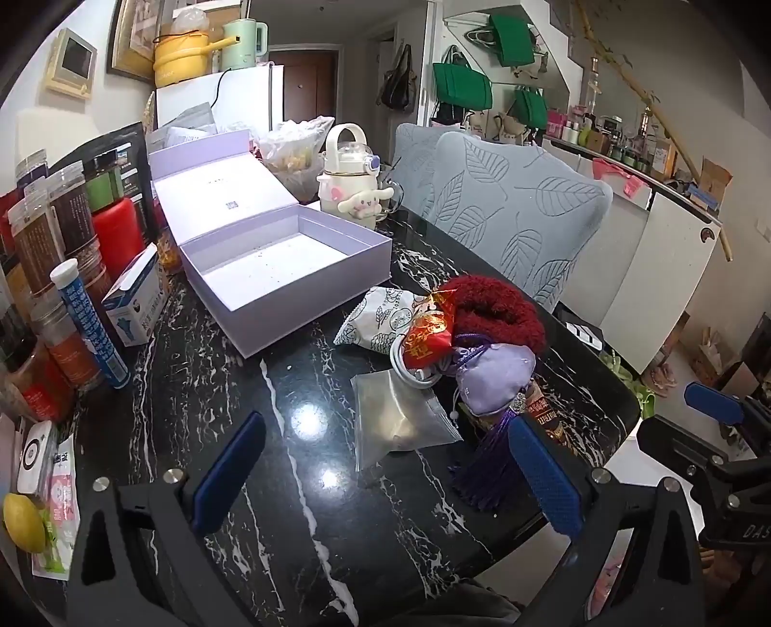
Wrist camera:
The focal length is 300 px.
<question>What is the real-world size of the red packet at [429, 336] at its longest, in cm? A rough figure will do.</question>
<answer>6 cm</answer>
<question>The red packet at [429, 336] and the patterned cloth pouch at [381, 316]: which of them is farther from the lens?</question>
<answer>The patterned cloth pouch</answer>
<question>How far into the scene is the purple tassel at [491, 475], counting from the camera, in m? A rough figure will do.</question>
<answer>0.17 m</answer>
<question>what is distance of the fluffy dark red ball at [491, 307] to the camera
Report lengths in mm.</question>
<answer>247 mm</answer>
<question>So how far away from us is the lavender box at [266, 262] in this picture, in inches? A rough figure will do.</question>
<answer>16 in</answer>
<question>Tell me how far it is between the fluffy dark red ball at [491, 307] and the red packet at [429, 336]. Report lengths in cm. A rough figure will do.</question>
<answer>7 cm</answer>
